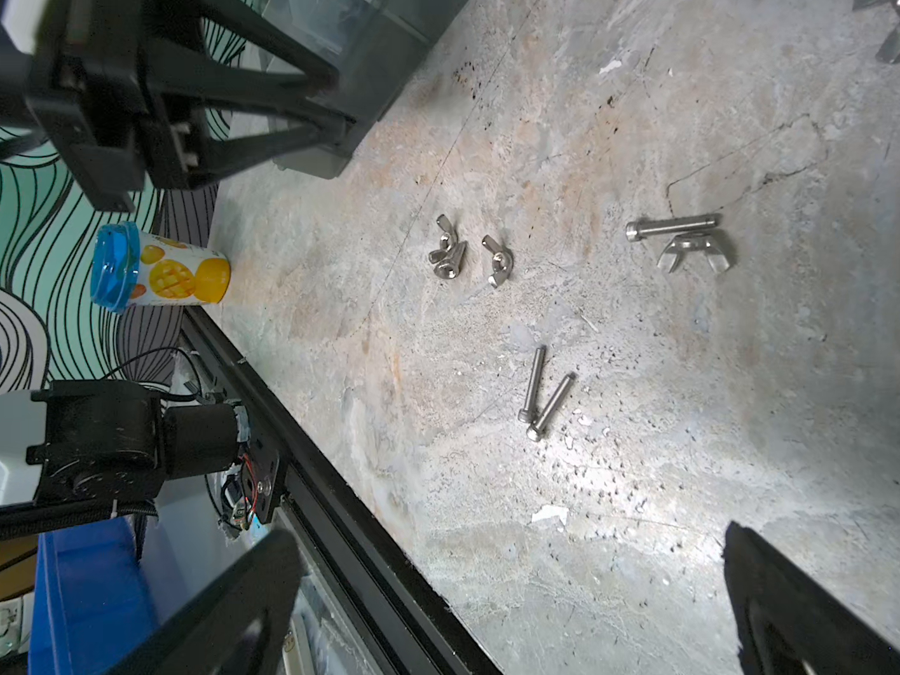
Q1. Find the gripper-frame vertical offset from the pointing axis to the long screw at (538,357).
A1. Down by 1.1 inches.

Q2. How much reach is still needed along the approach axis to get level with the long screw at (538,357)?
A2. 4.8 inches.

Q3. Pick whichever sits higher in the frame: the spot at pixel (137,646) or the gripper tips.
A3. The gripper tips.

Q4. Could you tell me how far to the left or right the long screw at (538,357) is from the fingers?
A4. Right by 0.7 inches.

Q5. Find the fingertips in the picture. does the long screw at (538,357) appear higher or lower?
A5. Higher.

